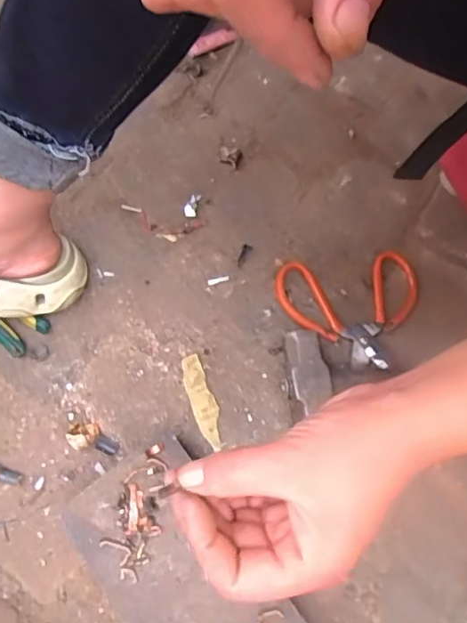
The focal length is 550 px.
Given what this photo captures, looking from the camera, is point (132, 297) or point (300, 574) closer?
point (300, 574)

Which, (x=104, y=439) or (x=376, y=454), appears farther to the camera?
(x=104, y=439)

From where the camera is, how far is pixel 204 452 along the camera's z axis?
0.570 m

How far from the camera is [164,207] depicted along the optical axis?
64.4cm

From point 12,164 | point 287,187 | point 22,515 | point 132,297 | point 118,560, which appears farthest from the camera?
point 287,187

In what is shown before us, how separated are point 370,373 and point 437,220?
0.770ft

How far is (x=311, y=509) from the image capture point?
268 millimetres

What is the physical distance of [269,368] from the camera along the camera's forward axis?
606mm

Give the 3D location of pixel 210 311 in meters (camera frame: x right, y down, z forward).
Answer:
(-0.027, -0.001, 0.617)

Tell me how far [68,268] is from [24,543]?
0.257m

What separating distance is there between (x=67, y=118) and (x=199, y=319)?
0.291 meters

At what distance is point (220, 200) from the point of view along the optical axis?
0.662 meters

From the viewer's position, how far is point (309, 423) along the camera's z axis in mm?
276

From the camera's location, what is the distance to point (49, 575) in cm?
51.7

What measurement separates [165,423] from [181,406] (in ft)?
0.079

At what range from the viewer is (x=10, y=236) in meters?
0.490

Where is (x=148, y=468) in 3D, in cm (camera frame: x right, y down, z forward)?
(-7.5, 13.6, 49.8)

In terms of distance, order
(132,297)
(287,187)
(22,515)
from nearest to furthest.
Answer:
(22,515) → (132,297) → (287,187)

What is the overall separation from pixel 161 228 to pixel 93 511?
1.016 feet

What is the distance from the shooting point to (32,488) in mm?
531

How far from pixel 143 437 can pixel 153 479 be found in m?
0.073

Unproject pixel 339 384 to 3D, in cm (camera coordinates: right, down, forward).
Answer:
(10.8, 7.2, 58.8)

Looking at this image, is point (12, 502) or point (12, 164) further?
point (12, 502)
